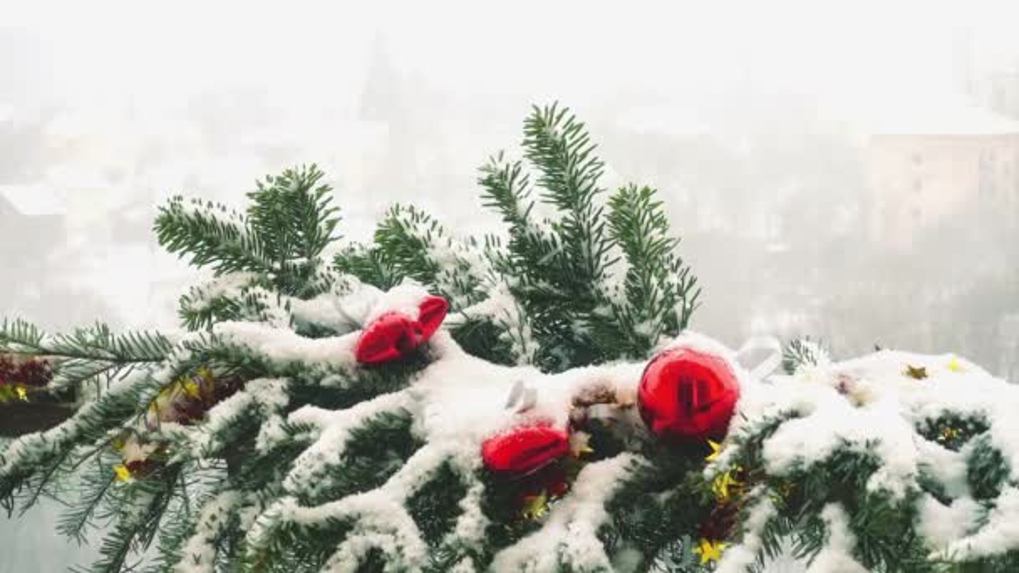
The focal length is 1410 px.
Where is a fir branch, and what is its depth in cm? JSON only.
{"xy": [212, 237], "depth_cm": 97.7}
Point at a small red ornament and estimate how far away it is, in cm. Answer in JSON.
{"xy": [687, 394], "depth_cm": 77.7}
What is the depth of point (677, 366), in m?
0.79
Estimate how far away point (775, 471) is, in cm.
71.8
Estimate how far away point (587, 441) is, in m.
0.81
